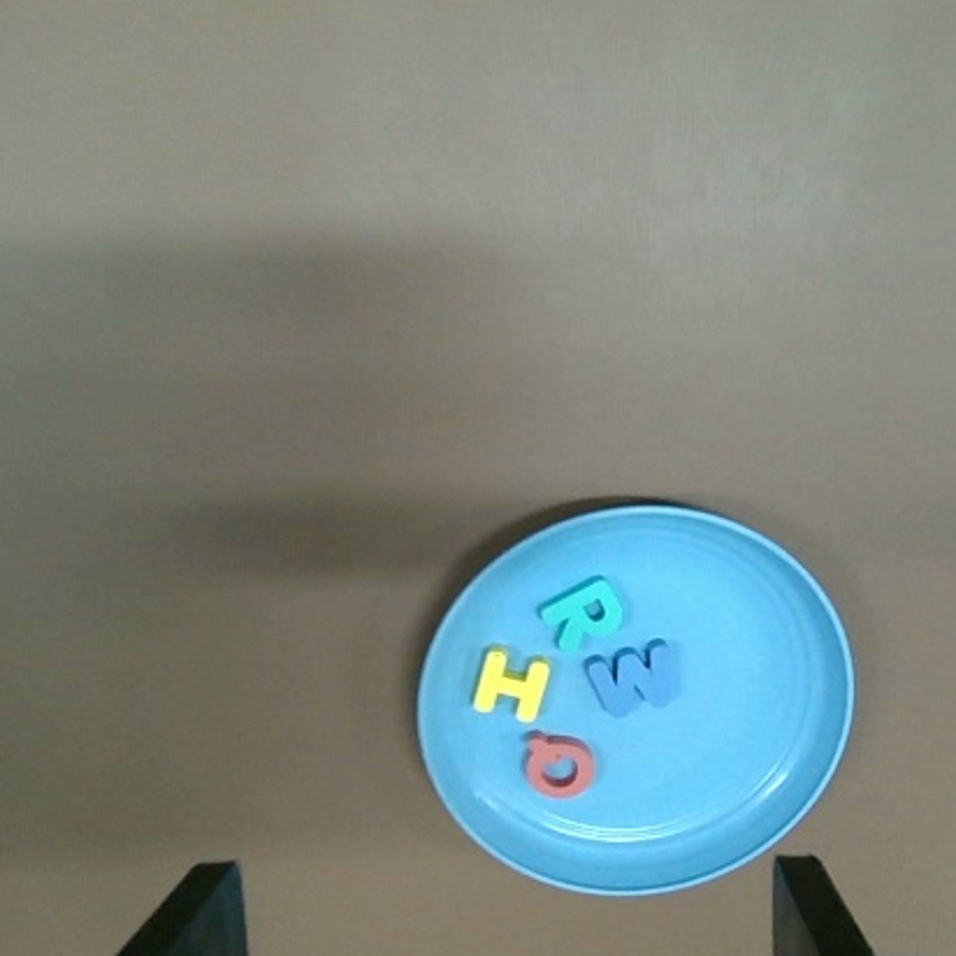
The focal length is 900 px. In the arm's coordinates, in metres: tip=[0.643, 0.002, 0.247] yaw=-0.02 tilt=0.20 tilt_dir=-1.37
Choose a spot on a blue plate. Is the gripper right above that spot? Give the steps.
Blue plate: pixel (755, 678)
Going straight down, the gripper lands at: (516, 512)
Gap right in the image: about 0.110 m
Gap up in the image: about -0.082 m
Image right, in the arm's axes = (cos(yaw), sin(yaw)) = (cos(-0.02), sin(-0.02)) = (1.000, -0.020)
Image up, in the arm's axes = (-sin(yaw), cos(yaw)) = (0.020, 1.000)
Move = gap right * image right + gap up * image up = 0.110 * (1.000, -0.020) + (-0.082) * (0.020, 1.000) = (0.108, -0.084) m
New position = tip + move = (0.643, 0.002) + (0.108, -0.084) = (0.751, -0.082) m
Length of the move = sqrt(0.108^2 + (-0.084)^2) = 0.137 m
Lined up (within 0.02 m)? 0.137 >= 0.02, so no
